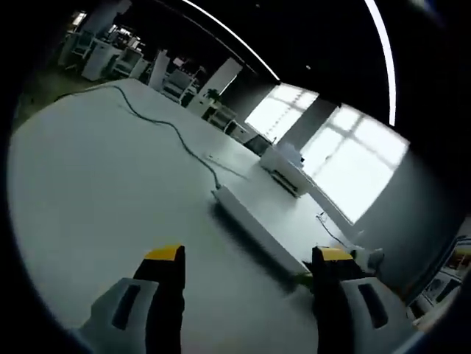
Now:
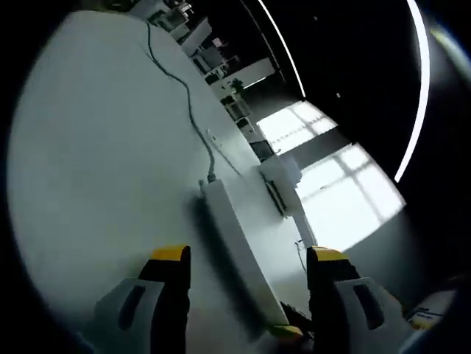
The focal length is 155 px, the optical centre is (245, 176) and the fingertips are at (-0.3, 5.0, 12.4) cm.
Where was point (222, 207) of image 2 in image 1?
[235, 207]
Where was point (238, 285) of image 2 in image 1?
[266, 257]
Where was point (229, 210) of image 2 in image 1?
[243, 209]
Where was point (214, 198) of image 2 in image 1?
[226, 201]
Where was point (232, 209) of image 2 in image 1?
[244, 208]
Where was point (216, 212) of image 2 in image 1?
[232, 211]
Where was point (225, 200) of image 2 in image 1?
[236, 202]
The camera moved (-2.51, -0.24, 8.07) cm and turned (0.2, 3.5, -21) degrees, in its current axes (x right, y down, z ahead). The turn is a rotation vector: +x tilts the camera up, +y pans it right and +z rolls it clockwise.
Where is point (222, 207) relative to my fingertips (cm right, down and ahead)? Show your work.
Same point in image 1: (235, 207)
Lens distortion: small
Without the rotation = (235, 207) rotated by (-0.2, -3.5, 21) degrees = (215, 200)
Disparity in x = 215 - 222 = -7 px, too small to triangulate
Estimated depth ≈ 16.9 cm
Right of the camera = (x - centre x) × depth / focal length = (222 - 245) × 16.9 / 155 = -2.5 cm
Down from the camera = (y - centre y) × depth / focal length = (207 - 176) × 16.9 / 155 = 3.4 cm
Offset = (right, down, depth) - fingertips = (-2.5, 3.4, 16.9) - (-0.3, 5.0, 12.4) = (-2.2, -1.6, 4.5) cm
Between the fingers? no
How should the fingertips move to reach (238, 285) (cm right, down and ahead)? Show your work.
Same point in image 1: (266, 257)
Lens distortion: too large to triangulate
Estimated depth ≈ 18.2 cm
Right of the camera ≈ -1.0 cm
Down from the camera ≈ 15.5 cm
Offset = (right, down, depth) - fingertips = (-1.0, 15.5, 18.2) - (-0.3, 5.0, 12.4) = (-0.7, 10.5, 5.8) cm
Between the fingers? no
